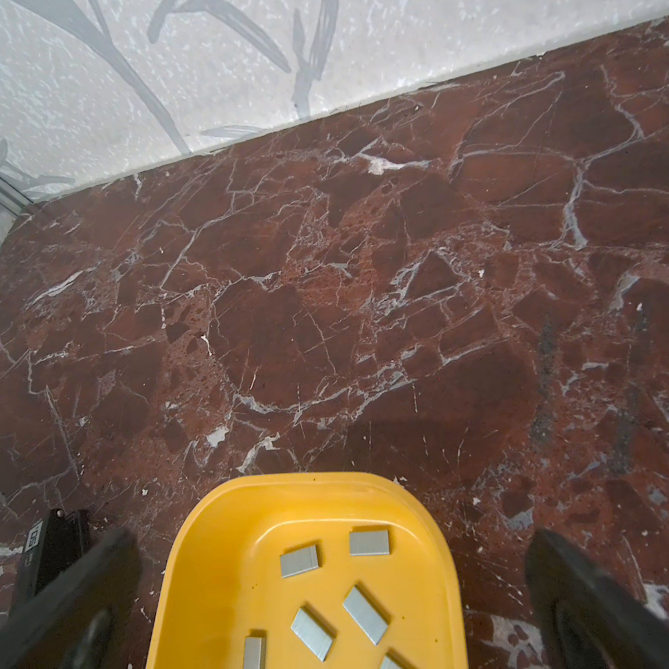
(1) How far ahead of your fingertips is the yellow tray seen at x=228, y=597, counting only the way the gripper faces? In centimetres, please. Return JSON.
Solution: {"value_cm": 9.2}
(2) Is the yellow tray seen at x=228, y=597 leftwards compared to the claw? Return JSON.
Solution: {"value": true}
